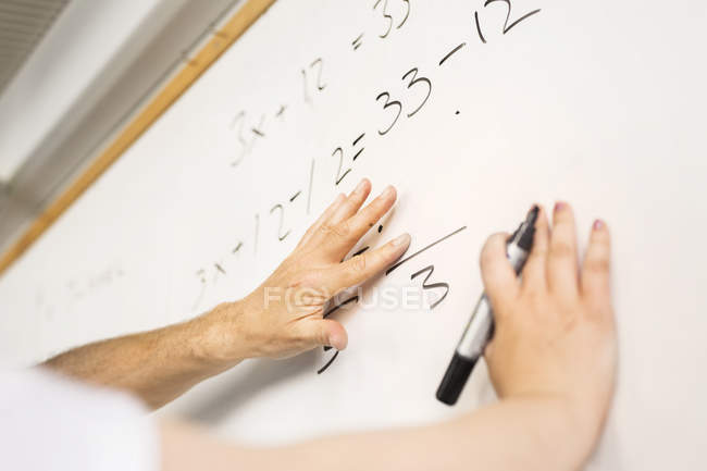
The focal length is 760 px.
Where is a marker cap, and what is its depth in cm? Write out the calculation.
Pixel: (455, 379)
Edges: (444, 403), (464, 357)
Span in pixels = sqrt((464 - 444)^2 + (403 - 357)^2) = 50 px
Actual span: about 3.0 cm
Distance = focal length * actual span / span in pixels = 760 * 3.0 / 50 = 45.6 cm
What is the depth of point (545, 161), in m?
0.484
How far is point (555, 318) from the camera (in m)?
0.416
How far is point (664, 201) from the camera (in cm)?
43.0
